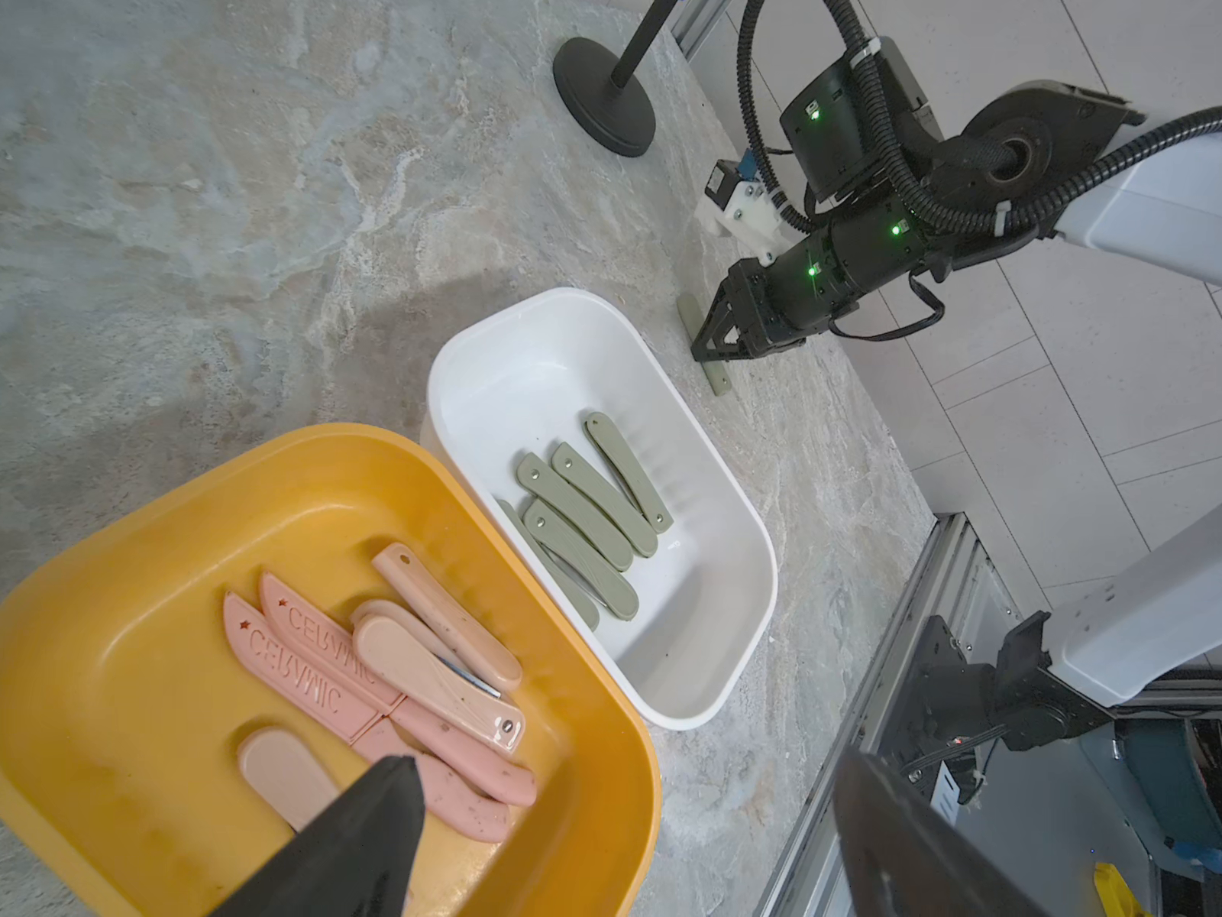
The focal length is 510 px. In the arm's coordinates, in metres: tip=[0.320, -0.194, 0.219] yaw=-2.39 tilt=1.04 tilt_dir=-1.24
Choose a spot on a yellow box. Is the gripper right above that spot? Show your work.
Yellow box: pixel (156, 509)
Going straight down, the gripper lands at: (394, 747)
Error right in the picture ≈ -0.103 m
Error up in the picture ≈ 0.072 m
Picture right, in the arm's axes = (cos(yaw), sin(yaw)) = (cos(-2.39), sin(-2.39)) = (-0.731, -0.683)
Picture up, in the arm's axes = (-sin(yaw), cos(yaw)) = (0.683, -0.731)
Move = error right · picture right + error up · picture up = -0.103 · (-0.731, -0.683) + 0.072 · (0.683, -0.731) = (0.124, 0.018) m
Target = tip + move = (0.320, -0.194) + (0.124, 0.018) = (0.444, -0.176) m
Length of the move = √(0.124² + 0.018²) = 0.125 m
Lined up (within 0.02 m)? 0.125 ≥ 0.02, so no
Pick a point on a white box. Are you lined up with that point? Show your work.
White box: pixel (554, 358)
Going straight down, the gripper lands at: (394, 747)
Error right in the picture ≈ 0.061 m
Error up in the picture ≈ 0.233 m
Picture right, in the arm's axes = (cos(yaw), sin(yaw)) = (cos(-2.39), sin(-2.39)) = (-0.731, -0.683)
Picture up, in the arm's axes = (-sin(yaw), cos(yaw)) = (0.683, -0.731)
Move = error right · picture right + error up · picture up = 0.061 · (-0.731, -0.683) + 0.233 · (0.683, -0.731) = (0.115, -0.212) m
Target = tip + move = (0.320, -0.194) + (0.115, -0.212) = (0.435, -0.406) m
Length of the move = √(0.115² + (-0.212)²) = 0.241 m
Lined up (within 0.02 m)? 0.241 ≥ 0.02, so no
